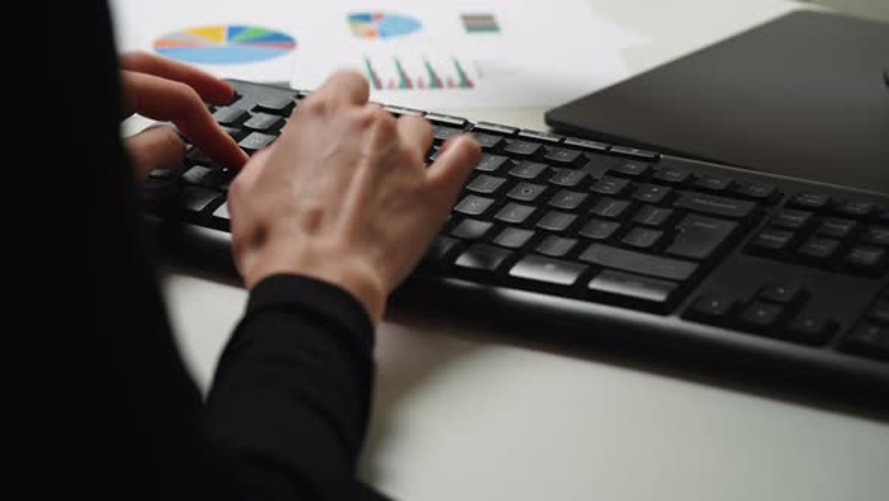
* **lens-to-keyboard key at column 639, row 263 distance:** 0.743 meters
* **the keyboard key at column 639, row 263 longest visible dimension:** 0.044 meters
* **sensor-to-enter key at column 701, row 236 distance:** 0.763 meters
